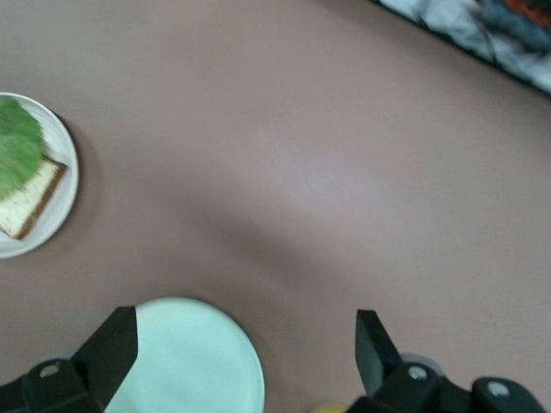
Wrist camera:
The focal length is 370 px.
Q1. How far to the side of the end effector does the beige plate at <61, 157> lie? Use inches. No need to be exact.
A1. left: 10 in

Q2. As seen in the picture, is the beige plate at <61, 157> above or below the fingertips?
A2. above

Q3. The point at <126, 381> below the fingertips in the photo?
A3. yes

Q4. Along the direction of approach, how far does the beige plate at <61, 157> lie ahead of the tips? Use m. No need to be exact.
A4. 0.30 m

